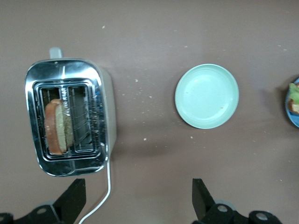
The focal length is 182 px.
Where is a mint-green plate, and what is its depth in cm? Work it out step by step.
Pixel: (206, 95)
Opposite edges: (206, 63), (206, 129)
Size in the image = 129 - 63 = 66 px
Physical size ≈ 20.0 cm
Depth = focal length * physical size / size in the image = 182 * 20.0 / 66 = 55.2 cm
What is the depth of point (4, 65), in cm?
50.6
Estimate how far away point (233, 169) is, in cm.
62.3
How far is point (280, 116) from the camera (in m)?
0.610
